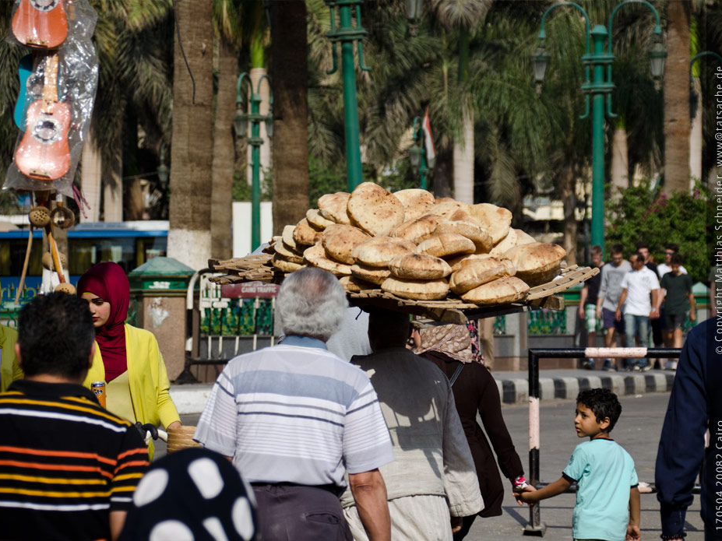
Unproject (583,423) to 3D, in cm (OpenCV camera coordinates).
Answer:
(106, 73, 953)

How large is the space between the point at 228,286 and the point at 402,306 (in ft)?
66.7

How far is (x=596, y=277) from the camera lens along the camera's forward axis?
106 feet

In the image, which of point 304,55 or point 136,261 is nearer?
point 304,55

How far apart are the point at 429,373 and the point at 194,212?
2255 cm

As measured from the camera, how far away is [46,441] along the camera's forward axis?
4907 millimetres

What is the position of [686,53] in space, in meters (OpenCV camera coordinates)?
(7.69, -5.13, 47.15)

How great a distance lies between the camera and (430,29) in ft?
233

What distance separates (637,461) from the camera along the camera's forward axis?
1772 cm

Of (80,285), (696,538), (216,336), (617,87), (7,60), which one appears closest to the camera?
(80,285)

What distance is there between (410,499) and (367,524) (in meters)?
1.10

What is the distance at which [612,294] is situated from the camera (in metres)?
31.7

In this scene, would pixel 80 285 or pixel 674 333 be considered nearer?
pixel 80 285

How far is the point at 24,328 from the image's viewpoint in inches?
204

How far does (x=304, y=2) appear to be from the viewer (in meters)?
29.4

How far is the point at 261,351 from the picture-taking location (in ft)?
21.0

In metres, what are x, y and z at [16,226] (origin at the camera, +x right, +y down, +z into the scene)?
(-12.53, -1.59, 72.57)

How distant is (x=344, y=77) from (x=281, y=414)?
66.5ft

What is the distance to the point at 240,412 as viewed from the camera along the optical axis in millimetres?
6240

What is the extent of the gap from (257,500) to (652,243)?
126ft

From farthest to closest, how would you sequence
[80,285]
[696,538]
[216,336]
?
[216,336]
[696,538]
[80,285]

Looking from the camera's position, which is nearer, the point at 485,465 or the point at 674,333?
the point at 485,465

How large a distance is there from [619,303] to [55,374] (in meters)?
26.7
